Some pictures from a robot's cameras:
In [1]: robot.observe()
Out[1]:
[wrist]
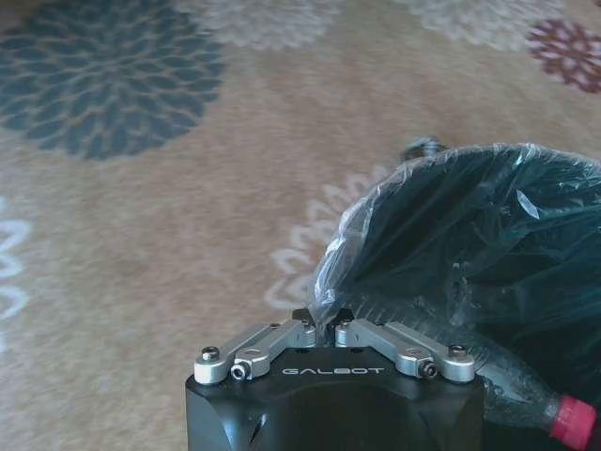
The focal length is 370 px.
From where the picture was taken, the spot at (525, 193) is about 22.9 cm away.
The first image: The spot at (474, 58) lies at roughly 74.1 cm from the camera.
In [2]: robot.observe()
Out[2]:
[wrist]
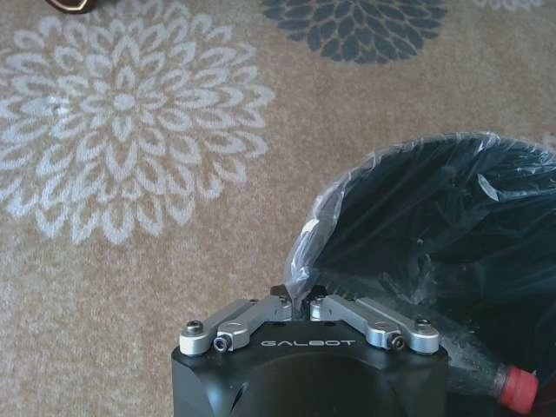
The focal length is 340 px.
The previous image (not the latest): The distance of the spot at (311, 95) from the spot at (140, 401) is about 53.1 cm.
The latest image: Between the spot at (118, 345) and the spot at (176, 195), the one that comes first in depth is the spot at (118, 345).
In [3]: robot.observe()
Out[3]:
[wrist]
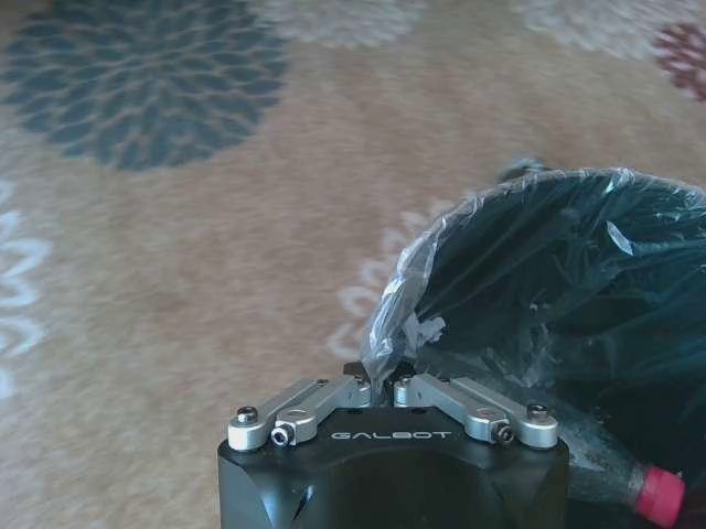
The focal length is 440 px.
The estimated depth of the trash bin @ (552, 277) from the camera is 24.4 cm.
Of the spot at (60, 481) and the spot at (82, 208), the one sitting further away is the spot at (82, 208).
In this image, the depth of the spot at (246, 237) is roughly 51.9 cm.
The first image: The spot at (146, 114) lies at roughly 58.9 cm from the camera.
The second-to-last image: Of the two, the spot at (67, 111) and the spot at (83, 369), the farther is the spot at (67, 111).
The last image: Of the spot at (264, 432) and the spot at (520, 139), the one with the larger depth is the spot at (520, 139).
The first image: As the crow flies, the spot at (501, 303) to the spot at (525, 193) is 8.6 cm.
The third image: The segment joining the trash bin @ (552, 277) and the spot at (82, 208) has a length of 51.1 cm.
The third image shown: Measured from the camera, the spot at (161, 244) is 50.2 cm away.
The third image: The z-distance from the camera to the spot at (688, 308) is 23.3 cm.
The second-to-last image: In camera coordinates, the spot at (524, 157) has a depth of 21.4 cm.
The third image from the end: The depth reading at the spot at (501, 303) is 26.7 cm.
